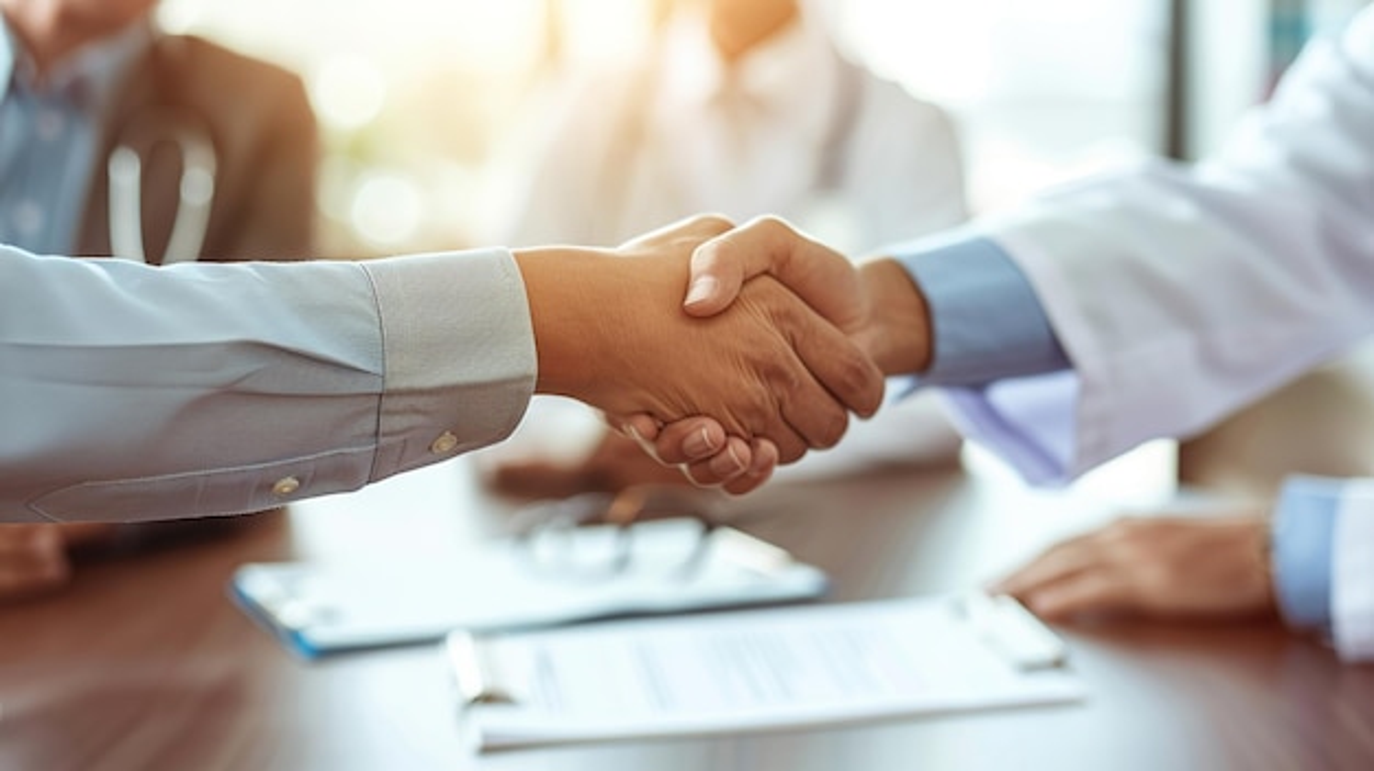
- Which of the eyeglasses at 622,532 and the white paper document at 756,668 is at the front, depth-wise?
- the white paper document
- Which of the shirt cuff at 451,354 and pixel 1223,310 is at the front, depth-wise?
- the shirt cuff at 451,354
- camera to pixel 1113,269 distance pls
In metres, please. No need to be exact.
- 1.36 m
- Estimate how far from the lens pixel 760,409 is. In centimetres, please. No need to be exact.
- 124 cm
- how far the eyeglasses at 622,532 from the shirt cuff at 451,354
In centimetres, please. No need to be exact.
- 31 cm
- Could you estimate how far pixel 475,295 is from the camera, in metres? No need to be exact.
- 1.10 m
